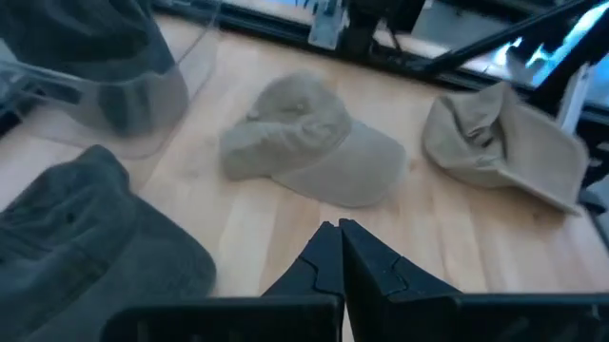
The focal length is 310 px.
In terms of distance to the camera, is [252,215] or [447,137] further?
[447,137]

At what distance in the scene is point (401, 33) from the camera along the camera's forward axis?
2.179 feet

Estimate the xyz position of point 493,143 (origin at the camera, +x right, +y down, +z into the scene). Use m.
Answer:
(0.256, -0.042, 0.421)

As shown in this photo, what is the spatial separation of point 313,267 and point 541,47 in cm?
71.8

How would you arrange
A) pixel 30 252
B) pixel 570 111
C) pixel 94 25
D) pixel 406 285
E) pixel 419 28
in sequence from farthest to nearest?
pixel 419 28 → pixel 570 111 → pixel 94 25 → pixel 30 252 → pixel 406 285

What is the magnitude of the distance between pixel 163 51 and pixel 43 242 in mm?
242

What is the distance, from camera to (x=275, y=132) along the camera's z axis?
330 mm

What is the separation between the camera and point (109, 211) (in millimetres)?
242

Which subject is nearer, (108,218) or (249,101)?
(108,218)

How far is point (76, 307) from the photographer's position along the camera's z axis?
0.21 metres

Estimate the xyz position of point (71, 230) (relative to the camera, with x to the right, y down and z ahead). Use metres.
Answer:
(-0.188, 0.045, 0.244)

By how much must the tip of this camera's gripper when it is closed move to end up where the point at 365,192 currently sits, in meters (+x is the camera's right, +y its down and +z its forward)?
(0.059, 0.002, 0.255)

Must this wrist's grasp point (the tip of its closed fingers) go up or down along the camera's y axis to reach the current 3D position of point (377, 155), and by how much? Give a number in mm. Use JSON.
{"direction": "up", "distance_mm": 42}

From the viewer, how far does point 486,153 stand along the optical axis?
41.5 centimetres

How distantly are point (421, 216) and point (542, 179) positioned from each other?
0.739 ft

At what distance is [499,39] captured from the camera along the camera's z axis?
1.617ft

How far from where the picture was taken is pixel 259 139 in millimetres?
327

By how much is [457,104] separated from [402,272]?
466 millimetres

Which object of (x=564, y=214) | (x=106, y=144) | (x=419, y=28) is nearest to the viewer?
(x=106, y=144)

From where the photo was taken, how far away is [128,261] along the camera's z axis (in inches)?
9.12

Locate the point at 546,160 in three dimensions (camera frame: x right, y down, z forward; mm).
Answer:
(350, -21, 446)

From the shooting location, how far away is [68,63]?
303 mm

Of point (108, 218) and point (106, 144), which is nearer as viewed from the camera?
point (108, 218)

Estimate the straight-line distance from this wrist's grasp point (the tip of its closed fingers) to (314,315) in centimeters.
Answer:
7.4

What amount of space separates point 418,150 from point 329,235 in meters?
0.39

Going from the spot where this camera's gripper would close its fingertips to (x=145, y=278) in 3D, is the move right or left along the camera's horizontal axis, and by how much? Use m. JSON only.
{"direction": "left", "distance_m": 0.131}

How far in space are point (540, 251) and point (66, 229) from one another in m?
0.50
